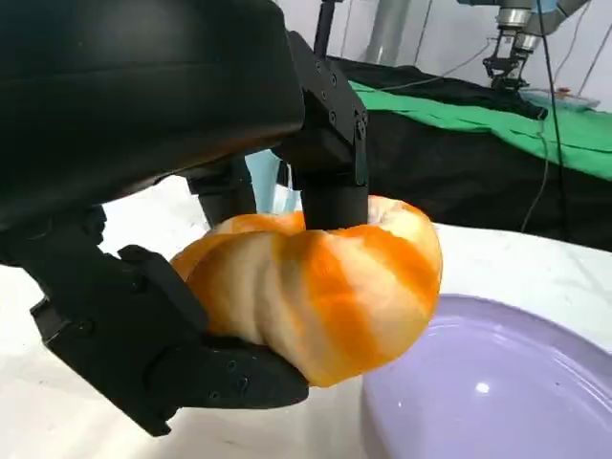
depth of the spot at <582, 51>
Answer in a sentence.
It's 166.5 cm away.

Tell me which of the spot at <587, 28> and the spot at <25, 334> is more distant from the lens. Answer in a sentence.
The spot at <587, 28> is more distant.

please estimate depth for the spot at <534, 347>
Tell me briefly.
Maybe 28.2 cm.

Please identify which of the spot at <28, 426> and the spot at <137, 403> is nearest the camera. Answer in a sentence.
The spot at <137, 403> is closest.

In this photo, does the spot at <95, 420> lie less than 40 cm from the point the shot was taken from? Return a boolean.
True

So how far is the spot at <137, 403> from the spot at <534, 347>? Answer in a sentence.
My estimate is 29.1 cm.

